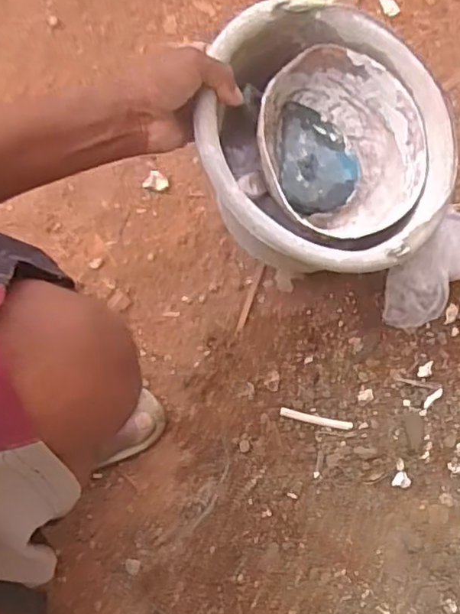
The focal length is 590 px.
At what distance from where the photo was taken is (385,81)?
646mm

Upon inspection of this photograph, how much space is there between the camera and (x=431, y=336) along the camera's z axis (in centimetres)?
69.0

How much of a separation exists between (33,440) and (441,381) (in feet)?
1.715

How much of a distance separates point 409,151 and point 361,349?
222 millimetres

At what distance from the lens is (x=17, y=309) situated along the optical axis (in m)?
0.295

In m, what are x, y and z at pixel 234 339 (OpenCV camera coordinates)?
(0.008, 0.042, 0.719)

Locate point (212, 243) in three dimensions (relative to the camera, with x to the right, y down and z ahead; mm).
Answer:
(-19, -74, 786)

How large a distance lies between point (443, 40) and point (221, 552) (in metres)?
0.731

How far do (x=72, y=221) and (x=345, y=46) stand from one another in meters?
0.371

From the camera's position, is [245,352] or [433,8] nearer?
[245,352]

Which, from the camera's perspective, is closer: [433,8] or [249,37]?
[249,37]

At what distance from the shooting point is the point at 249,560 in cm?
61.6

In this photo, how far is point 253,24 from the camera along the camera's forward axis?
0.608 meters

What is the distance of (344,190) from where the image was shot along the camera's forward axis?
2.078ft

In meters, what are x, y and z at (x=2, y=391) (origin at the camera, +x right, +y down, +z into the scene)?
(-0.095, 0.038, 0.266)

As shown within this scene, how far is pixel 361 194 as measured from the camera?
25.44 inches

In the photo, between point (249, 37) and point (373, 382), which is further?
point (373, 382)

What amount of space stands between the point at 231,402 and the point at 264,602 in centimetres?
22.9

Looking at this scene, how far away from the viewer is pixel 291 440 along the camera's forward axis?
66.5cm

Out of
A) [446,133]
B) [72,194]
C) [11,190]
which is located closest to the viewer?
[11,190]

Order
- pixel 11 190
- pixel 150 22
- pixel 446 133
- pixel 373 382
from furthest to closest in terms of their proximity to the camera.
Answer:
pixel 150 22
pixel 373 382
pixel 446 133
pixel 11 190

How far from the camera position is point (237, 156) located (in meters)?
0.679

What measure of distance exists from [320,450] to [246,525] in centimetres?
11.9
